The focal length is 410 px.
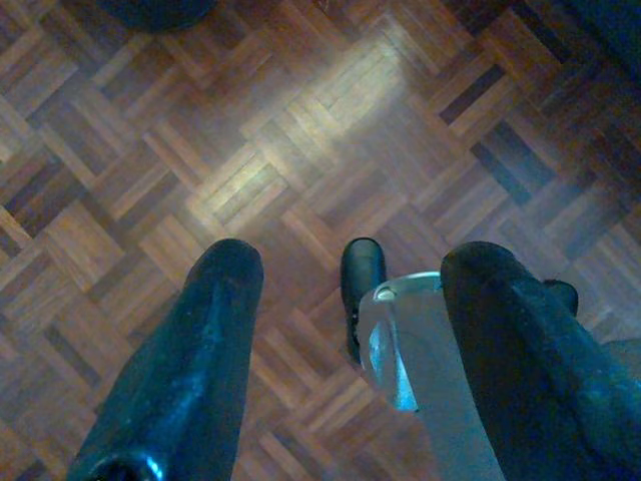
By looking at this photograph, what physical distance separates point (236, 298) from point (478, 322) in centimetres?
5.0

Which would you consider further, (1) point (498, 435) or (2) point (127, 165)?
(2) point (127, 165)

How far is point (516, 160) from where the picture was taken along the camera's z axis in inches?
25.09

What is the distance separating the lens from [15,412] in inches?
25.86

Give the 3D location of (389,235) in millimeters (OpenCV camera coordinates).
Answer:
(112, -9, 646)

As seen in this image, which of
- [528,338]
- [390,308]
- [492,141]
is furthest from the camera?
[492,141]

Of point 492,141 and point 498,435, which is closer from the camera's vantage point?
point 498,435

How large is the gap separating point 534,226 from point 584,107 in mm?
207

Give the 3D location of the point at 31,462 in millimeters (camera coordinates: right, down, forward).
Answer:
(-470, 361, 659)

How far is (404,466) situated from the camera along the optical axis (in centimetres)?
65.7

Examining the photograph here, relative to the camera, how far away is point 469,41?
2.084 ft

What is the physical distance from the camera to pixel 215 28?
2.105 feet

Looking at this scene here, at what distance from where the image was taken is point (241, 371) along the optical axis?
0.08m

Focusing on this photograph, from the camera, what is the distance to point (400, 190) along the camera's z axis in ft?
2.11

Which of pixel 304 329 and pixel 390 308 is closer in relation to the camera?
pixel 390 308

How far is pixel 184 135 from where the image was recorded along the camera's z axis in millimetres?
648

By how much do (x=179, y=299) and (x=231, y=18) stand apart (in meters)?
0.69

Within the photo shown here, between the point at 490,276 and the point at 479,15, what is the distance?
70.0cm

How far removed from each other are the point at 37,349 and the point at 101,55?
487 mm

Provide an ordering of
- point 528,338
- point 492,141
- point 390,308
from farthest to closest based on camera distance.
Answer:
point 492,141
point 390,308
point 528,338

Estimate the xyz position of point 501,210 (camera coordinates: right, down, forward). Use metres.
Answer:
(0.293, -0.050, 0.641)

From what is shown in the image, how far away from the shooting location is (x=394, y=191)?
644mm

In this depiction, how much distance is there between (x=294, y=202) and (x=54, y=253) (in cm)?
40.0
